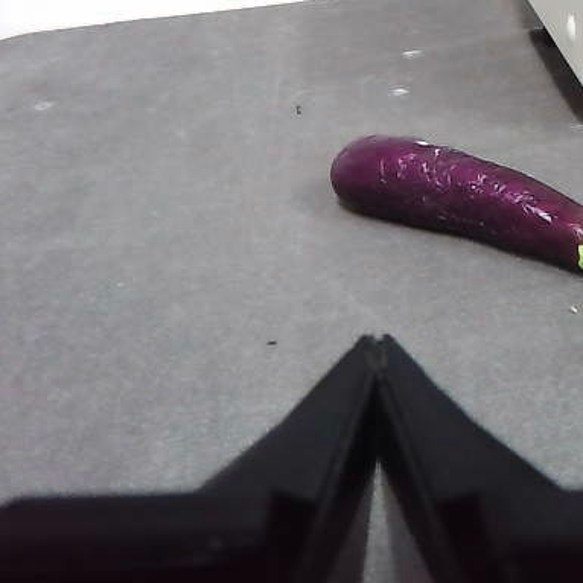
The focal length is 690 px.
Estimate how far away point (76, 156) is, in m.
0.482
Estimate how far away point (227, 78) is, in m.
0.576
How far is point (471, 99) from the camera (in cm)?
49.2
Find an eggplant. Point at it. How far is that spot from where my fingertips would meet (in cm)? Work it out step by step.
Where the fingertips would meet: at (380, 385), depth ≈ 12.3 cm
Eggplant: at (410, 180), depth ≈ 34.8 cm
Ahead = object depth - fingertip depth = 34.8 - 12.3 = 22.5 cm
Right of the fingertips ≈ 1.7 cm
Down from the fingertips ≈ -4.9 cm
Straight-line distance = sqrt(ahead^2 + right^2 + down^2) = sqrt(22.5^2 + 1.7^2 + (-4.9)^2) = 23.1 cm
